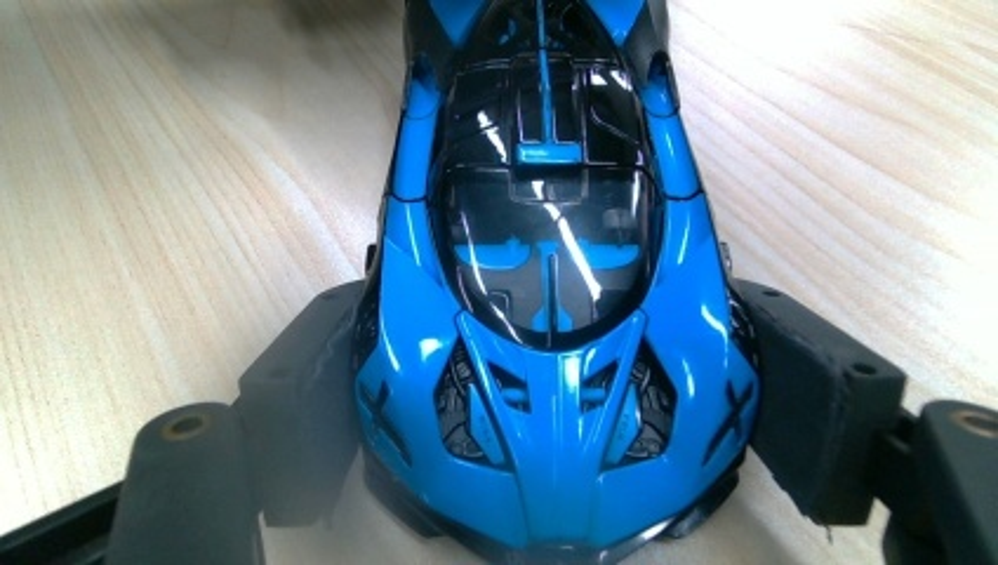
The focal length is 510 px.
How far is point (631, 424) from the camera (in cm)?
7.8
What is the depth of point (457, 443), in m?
0.08
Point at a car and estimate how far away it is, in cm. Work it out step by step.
Position in the image: (551, 361)
Endpoints: (366, 281), (728, 281)
Span in the image = 728 - 366 = 362 px
Actual span ~ 5.6 cm
Distance from the camera = focal length * actual span / span in the image = 510 * 5.6 / 362 = 7.9 cm
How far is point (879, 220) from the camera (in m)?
0.12
